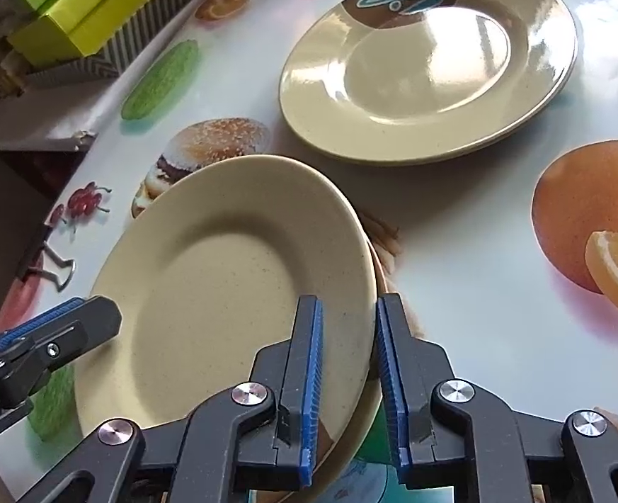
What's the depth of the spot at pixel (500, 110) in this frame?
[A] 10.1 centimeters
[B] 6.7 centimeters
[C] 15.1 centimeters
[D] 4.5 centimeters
[C] 15.1 centimeters
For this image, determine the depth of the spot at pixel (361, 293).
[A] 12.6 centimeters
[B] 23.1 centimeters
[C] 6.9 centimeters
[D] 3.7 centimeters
[A] 12.6 centimeters
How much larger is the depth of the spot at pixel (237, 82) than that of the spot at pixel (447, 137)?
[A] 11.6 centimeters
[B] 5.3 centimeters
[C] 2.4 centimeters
[A] 11.6 centimeters
